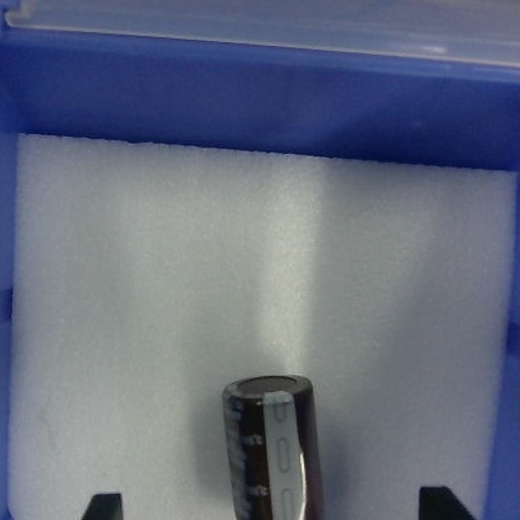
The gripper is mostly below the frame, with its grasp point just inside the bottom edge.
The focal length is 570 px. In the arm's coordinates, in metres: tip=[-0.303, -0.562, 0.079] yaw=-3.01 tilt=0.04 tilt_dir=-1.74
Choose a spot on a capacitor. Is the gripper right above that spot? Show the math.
Capacitor: pixel (269, 412)
Spot straight below the gripper: (262, 481)
Offset right in the image: about 0.003 m
Offset up in the image: about 0.022 m
Image right, in the arm's axes = (cos(yaw), sin(yaw)) = (cos(-3.01), sin(-3.01)) = (-0.991, -0.131)
Image up, in the arm's axes = (-sin(yaw), cos(yaw)) = (0.131, -0.991)
Move = offset right * image right + offset up * image up = 0.003 * (-0.991, -0.131) + 0.022 * (0.131, -0.991) = (0.000, -0.022) m
Target = tip + move = (-0.303, -0.562) + (0.000, -0.022) = (-0.303, -0.584) m
Distance to move = sqrt(0.000^2 + (-0.022)^2) = 0.022 m
Lined up (within 0.02 m)? 0.022 >= 0.02, so no
